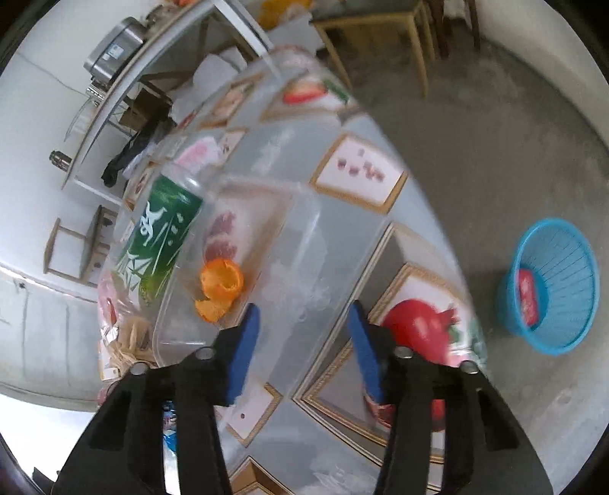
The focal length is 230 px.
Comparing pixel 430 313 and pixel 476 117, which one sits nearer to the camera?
pixel 430 313

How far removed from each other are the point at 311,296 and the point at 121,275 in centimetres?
19.9

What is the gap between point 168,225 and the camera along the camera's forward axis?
0.20m

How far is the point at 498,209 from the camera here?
48.2 centimetres

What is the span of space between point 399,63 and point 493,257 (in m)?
1.01

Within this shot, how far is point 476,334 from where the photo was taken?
114 millimetres

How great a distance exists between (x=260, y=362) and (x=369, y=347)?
10.3cm

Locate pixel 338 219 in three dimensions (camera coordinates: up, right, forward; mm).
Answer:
(22, 25, 158)

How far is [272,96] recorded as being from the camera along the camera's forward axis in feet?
0.88

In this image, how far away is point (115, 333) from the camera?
178 millimetres

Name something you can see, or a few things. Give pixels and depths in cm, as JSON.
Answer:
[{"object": "orange peel", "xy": [223, 288], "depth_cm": 16.7}]

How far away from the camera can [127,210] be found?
1.452 feet

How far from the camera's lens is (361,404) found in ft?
0.36

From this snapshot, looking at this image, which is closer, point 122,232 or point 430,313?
point 430,313

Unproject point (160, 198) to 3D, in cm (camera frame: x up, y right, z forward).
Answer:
(5.1, -13.6, 19.4)

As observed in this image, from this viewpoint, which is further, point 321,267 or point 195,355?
point 321,267

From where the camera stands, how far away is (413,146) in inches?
26.35

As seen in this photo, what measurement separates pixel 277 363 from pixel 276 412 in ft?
0.12
